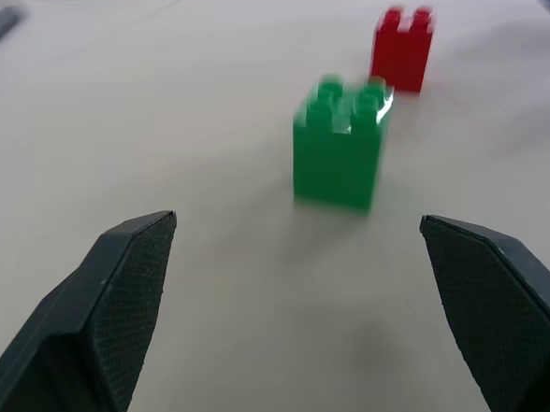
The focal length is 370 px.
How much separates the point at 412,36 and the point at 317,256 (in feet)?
0.49

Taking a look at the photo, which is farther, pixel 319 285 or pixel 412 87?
pixel 412 87

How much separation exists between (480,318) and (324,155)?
0.08 meters

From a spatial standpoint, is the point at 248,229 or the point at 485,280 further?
the point at 248,229

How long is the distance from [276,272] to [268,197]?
1.61 inches

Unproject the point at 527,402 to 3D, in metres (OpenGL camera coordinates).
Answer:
(0.043, -0.033, -0.062)

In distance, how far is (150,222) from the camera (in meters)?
0.09

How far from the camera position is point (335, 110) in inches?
5.51

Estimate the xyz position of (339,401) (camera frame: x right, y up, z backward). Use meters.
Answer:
(0.014, -0.042, -0.079)

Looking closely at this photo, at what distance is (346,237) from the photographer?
132mm

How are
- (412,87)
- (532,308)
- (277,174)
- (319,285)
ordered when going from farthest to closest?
(412,87) → (277,174) → (319,285) → (532,308)

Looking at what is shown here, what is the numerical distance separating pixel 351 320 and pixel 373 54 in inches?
6.72

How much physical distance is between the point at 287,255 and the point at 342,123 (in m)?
0.05

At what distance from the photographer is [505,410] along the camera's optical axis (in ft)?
0.22

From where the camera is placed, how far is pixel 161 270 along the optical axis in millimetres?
86

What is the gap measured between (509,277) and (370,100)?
8.5 cm

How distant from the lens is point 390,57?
0.699ft

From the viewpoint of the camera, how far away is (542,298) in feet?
0.20

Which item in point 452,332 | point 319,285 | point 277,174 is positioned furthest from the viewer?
point 277,174

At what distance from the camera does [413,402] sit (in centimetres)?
7.5

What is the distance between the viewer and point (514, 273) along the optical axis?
0.07 metres

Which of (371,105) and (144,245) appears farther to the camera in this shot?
(371,105)

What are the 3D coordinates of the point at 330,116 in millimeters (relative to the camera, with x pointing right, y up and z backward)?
(20, 32, -131)
